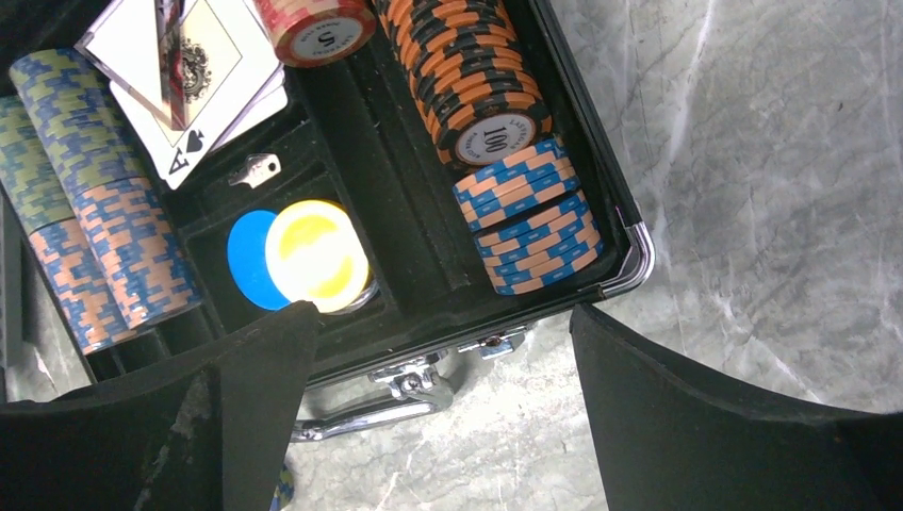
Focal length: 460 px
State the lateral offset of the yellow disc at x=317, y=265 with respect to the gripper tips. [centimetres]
Probably 5.6 cm left.

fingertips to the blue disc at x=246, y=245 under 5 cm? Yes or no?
no

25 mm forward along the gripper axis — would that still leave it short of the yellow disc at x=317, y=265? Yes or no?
yes

